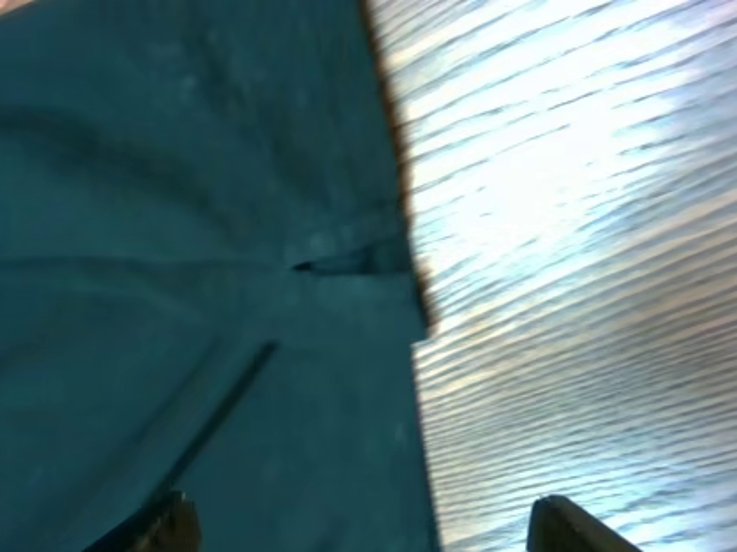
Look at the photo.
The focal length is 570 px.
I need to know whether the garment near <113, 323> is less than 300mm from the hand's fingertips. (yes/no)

Yes.

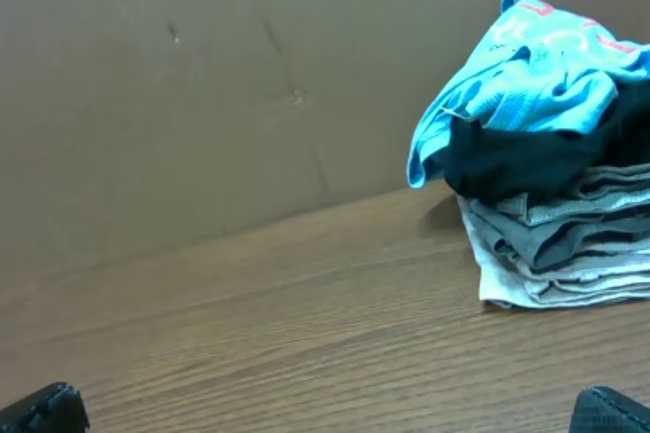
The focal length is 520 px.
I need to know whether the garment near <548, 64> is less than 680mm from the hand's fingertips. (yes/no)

Yes.

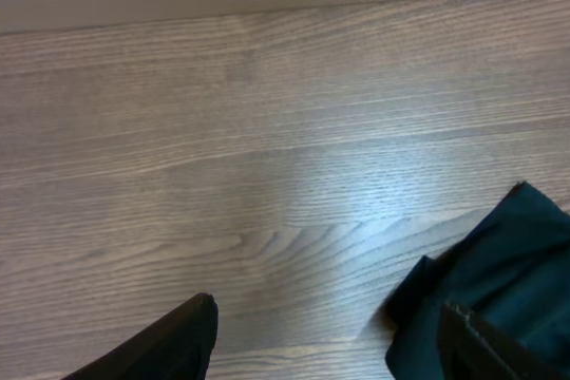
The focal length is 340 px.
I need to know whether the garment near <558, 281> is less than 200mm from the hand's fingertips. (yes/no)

No.

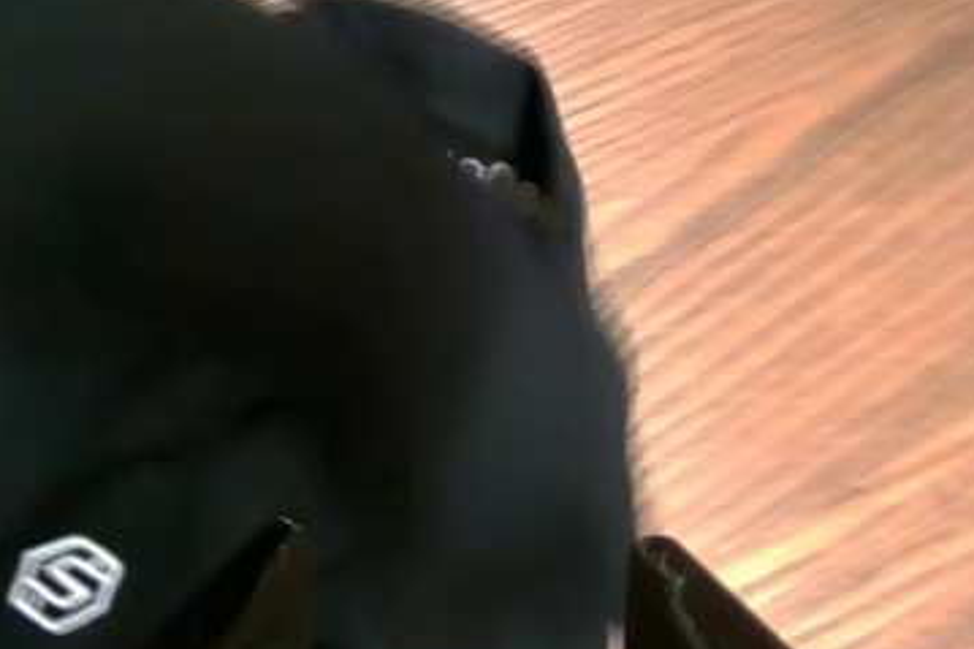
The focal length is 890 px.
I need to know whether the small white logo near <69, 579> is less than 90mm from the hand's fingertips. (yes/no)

No.

